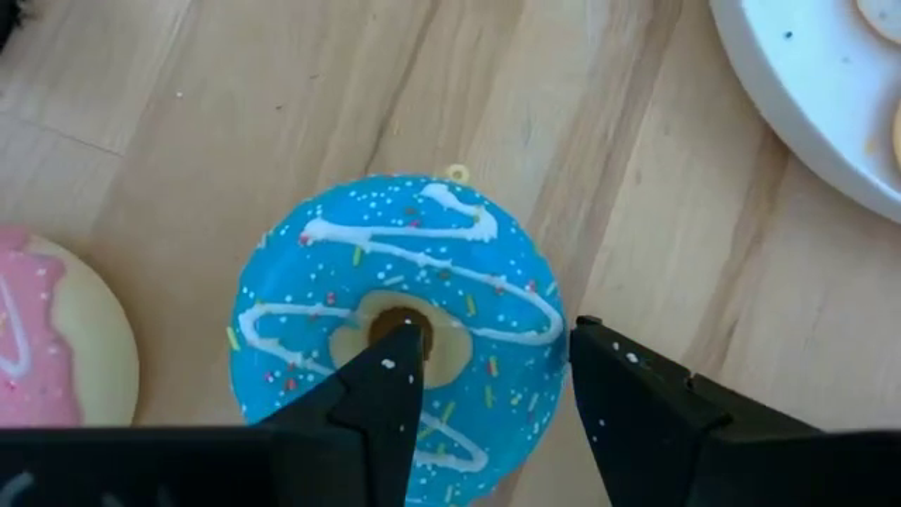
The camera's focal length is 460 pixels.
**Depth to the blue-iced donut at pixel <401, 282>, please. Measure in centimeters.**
The distance between the camera and the blue-iced donut at pixel <401, 282> comes out to 9.8 cm.

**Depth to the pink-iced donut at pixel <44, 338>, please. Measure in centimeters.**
The distance between the camera and the pink-iced donut at pixel <44, 338> comes out to 9.8 cm.

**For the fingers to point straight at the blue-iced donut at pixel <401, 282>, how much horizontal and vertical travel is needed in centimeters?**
You point straight at the blue-iced donut at pixel <401, 282> after moving 2.1 cm to the left and 1.6 cm up.

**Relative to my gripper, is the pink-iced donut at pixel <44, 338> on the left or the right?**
The pink-iced donut at pixel <44, 338> is positioned to the gripper's left.

